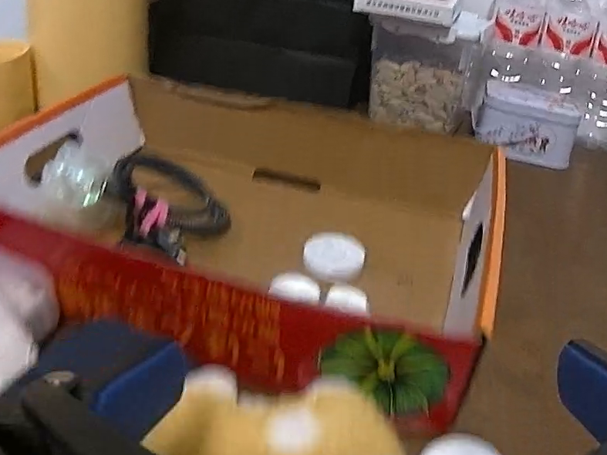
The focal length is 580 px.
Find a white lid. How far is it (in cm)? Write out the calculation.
Position in the image: (331, 255)
Opposite edges: (303, 257), (365, 257)
Size in pixels = 365 - 303 = 62 px
Real size: about 4.0 cm
Depth = focal length * real size / size in pixels = 580 * 4.0 / 62 = 37.4 cm
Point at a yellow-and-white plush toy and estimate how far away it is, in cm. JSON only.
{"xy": [322, 443], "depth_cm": 19.0}
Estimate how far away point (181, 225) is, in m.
0.366
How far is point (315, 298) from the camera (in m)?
0.332
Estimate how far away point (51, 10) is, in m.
0.492
